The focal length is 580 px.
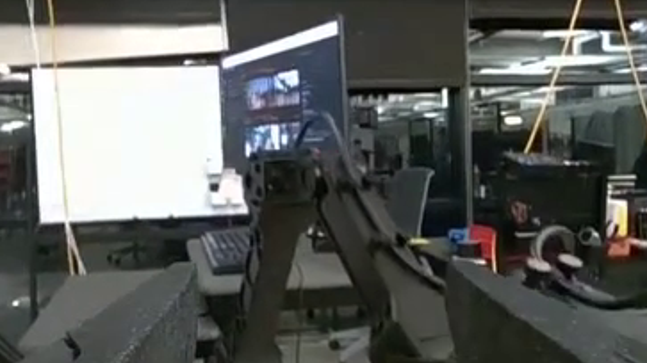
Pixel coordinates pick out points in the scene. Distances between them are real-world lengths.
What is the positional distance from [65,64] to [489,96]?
2.674 meters

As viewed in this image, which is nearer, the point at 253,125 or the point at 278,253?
the point at 278,253

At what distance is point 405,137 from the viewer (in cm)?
377.0

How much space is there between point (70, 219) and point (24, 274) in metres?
0.441

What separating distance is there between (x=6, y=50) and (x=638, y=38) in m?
4.112

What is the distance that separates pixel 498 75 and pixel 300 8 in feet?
4.551

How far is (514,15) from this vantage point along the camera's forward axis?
389.4 cm

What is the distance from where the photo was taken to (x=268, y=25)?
3534 mm

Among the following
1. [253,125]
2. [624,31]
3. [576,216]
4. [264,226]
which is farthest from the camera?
[624,31]

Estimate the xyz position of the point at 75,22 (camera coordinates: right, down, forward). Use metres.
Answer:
(-1.458, -0.939, 3.287)

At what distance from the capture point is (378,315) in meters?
0.404

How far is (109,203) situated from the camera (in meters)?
3.332

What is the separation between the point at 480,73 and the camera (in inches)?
153.30

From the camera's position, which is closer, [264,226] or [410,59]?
[264,226]

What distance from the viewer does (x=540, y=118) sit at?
3.968 meters

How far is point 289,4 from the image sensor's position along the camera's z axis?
355.7 centimetres

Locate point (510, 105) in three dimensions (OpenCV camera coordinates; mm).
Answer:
(1227, -501, 3948)

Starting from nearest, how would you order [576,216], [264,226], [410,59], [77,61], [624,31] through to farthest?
[264,226] < [576,216] < [77,61] < [410,59] < [624,31]

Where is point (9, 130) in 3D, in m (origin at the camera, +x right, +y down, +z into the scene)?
(-1.837, -0.298, 3.234)

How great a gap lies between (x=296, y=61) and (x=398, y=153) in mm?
2530

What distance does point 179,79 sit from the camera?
11.142 ft

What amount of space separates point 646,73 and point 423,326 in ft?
14.554
